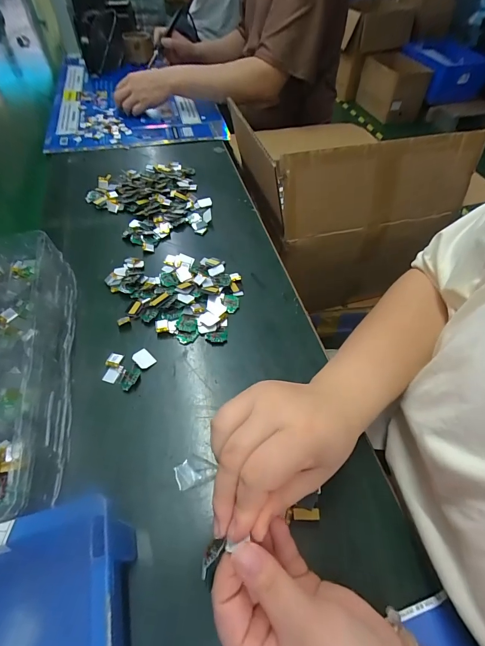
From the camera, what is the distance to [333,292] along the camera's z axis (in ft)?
2.366

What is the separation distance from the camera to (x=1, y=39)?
1.422 meters

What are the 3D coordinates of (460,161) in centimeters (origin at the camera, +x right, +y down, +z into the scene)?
(37.7, -28.0, 56.7)

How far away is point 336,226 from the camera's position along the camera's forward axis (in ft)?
1.877

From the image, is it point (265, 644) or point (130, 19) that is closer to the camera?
point (265, 644)

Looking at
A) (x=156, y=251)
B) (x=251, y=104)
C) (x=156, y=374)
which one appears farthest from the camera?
(x=251, y=104)

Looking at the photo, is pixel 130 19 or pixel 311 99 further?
pixel 130 19

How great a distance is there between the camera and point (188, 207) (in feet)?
1.773

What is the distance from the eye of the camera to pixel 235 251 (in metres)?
0.490

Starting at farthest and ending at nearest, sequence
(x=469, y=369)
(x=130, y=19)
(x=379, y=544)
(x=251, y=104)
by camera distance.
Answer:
(x=130, y=19), (x=251, y=104), (x=379, y=544), (x=469, y=369)

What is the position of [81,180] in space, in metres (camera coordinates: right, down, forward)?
(-0.288, -0.256, 0.587)

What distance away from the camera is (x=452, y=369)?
0.233 metres

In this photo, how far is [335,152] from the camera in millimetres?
506

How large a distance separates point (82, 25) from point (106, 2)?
0.799 ft

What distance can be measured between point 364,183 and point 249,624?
562 millimetres

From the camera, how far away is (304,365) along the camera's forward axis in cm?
36.5

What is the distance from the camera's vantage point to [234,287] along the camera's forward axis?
0.432 metres

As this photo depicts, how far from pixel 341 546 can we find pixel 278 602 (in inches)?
4.77

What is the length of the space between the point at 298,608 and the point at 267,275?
36.4 centimetres

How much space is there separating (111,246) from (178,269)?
117 mm

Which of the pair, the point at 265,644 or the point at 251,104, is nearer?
the point at 265,644

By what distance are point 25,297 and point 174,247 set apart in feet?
0.664

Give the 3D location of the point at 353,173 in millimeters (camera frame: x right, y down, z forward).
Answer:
(175, -236, 516)
